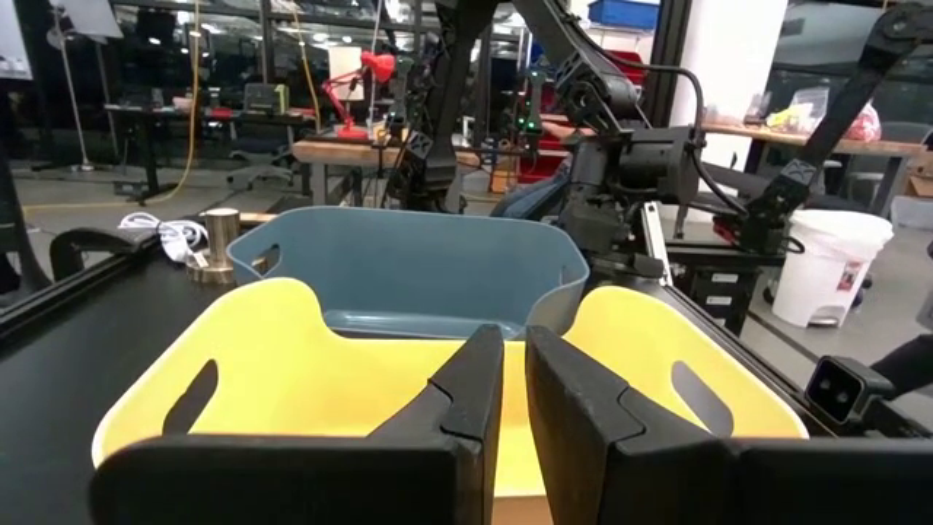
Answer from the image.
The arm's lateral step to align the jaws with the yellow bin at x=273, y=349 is 14.6 cm left.
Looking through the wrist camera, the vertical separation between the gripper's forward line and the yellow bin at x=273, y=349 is 10.8 cm down.
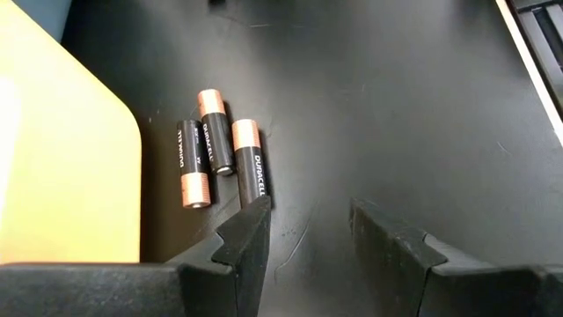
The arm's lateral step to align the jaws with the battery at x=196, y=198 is 5.6 cm left.
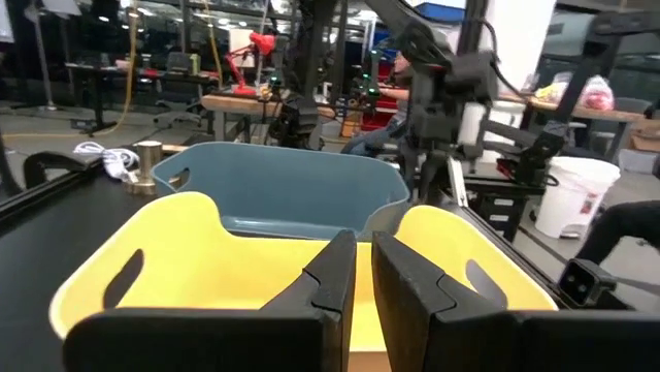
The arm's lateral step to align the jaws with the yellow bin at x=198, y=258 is 14.5 cm left.
